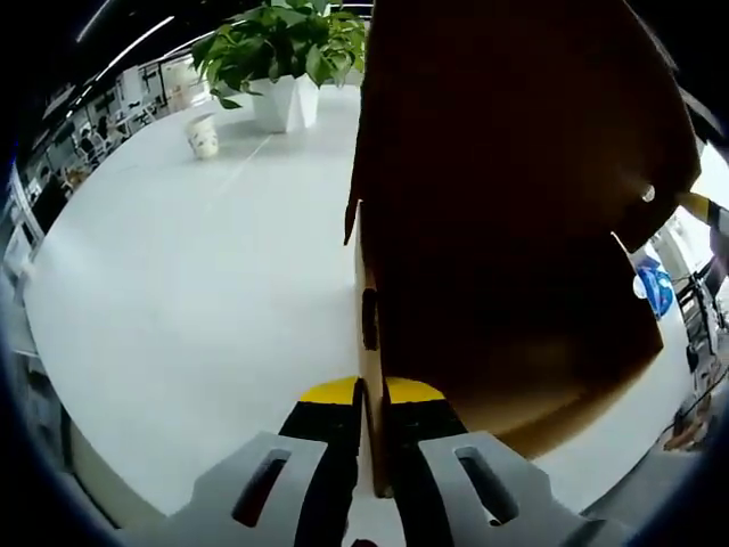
Taking 44 centimetres as the threshold, is the surface at (276, 291) beyond it from the camera? Reply YES or NO. NO
What's the distance to the surface at (202, 292) from the camera position (centimetres)? The surface at (202, 292) sits about 19.4 centimetres away.
How far do you reckon the surface at (300, 299) is from the surface at (240, 176) (centimetres)? It's about 24.8 centimetres.
If you stretched a string from the surface at (276, 291) straight to the surface at (202, 292), how long would it be (centimetres)? Around 8.3 centimetres.
How far away does the surface at (260, 135) sit from the point where this was shot (centimetres)? The camera is 40.8 centimetres from the surface at (260, 135).
The surface at (240, 176): how much farther than the surface at (300, 299) (centimetres)? 11.0 centimetres farther.
Length of the straight line joining the surface at (213, 131) and the surface at (260, 135) (centimetres)? Close to 10.6 centimetres.
